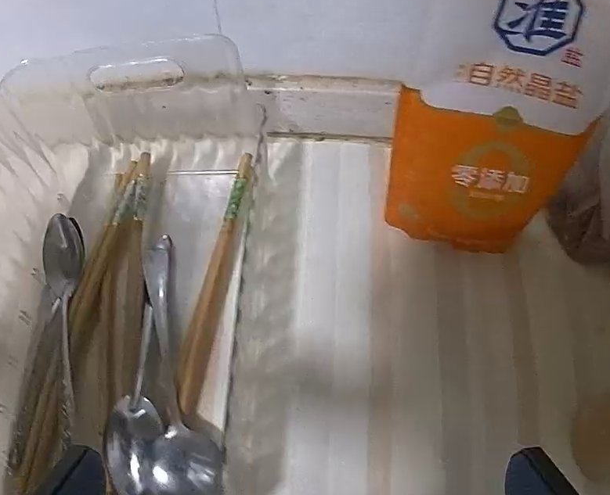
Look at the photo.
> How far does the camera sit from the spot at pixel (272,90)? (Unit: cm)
31.1 cm
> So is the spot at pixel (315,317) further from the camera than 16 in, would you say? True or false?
false
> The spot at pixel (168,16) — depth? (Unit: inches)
10.7 in
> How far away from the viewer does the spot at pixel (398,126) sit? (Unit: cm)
23.0 cm
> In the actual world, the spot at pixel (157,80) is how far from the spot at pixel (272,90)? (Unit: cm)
7.9 cm
